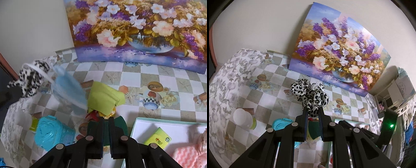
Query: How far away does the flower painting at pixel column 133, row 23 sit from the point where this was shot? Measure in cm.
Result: 26.6 cm
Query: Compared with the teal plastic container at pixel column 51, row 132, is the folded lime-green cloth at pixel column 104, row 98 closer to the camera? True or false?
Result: false
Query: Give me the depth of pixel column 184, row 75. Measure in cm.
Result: 26.8 cm
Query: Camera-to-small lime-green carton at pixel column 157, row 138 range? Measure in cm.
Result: 16.5 cm
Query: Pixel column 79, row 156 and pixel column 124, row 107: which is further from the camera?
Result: pixel column 124, row 107
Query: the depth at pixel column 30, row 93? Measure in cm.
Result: 10.3 cm
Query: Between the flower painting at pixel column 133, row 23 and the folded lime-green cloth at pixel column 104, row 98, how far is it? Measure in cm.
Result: 26.4 cm
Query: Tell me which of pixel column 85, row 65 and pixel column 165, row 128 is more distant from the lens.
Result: pixel column 85, row 65
